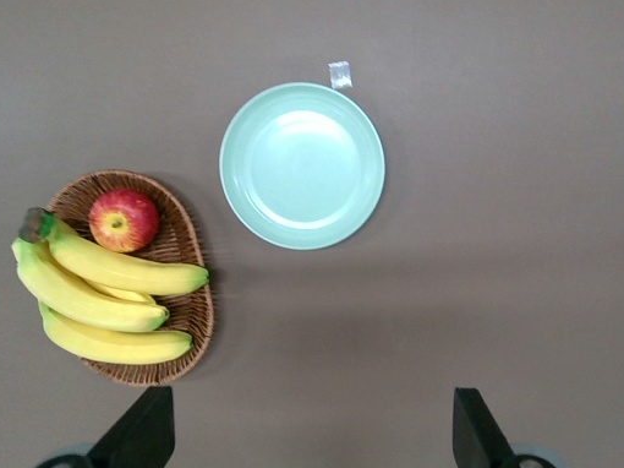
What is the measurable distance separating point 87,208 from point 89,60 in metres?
0.186

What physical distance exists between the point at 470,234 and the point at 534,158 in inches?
4.67

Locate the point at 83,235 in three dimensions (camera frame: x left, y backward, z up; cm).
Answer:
(28.6, -61.5, -0.2)

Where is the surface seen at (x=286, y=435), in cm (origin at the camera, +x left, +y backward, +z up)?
(3.3, -65.5, -27.3)

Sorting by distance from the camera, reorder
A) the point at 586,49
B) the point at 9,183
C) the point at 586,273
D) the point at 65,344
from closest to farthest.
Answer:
the point at 586,49, the point at 586,273, the point at 65,344, the point at 9,183

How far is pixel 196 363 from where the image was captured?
65.4cm

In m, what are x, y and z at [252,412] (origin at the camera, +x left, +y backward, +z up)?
(0.079, -0.656, -0.241)

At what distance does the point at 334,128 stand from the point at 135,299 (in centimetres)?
31.8

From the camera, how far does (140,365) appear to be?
2.115 ft

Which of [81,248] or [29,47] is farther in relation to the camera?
[29,47]

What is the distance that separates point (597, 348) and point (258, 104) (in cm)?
52.1

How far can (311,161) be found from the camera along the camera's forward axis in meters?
0.582

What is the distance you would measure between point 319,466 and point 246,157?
1.399 ft

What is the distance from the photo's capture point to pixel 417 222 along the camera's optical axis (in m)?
0.582

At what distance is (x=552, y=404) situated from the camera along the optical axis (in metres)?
0.597

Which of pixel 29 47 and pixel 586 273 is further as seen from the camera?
pixel 29 47

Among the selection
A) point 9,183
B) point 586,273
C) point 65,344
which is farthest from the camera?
point 9,183

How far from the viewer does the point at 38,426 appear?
70.6 cm

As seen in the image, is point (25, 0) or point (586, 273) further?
point (25, 0)

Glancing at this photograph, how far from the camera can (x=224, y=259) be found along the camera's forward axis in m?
0.625

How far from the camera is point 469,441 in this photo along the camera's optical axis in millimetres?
131

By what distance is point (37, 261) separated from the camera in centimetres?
54.8
